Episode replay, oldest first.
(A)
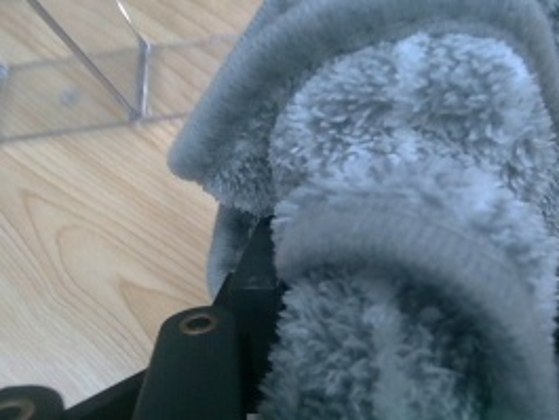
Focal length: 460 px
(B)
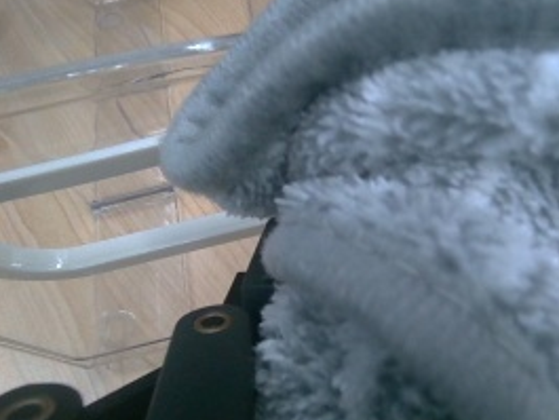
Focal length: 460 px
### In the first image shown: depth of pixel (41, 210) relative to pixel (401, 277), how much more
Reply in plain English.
by 16.9 centimeters

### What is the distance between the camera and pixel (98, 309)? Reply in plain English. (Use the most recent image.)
It's roughly 21.7 centimeters from the lens.

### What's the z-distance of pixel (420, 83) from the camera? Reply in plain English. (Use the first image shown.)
About 6.8 centimeters from the camera.

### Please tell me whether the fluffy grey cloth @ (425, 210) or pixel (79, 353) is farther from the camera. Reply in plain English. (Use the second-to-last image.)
Pixel (79, 353) is the more distant one.

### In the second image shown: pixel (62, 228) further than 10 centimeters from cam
yes

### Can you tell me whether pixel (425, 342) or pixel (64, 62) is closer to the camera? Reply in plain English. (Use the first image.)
That's pixel (425, 342).

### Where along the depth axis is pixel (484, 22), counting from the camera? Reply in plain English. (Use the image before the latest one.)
The camera is 6.9 centimeters from pixel (484, 22).

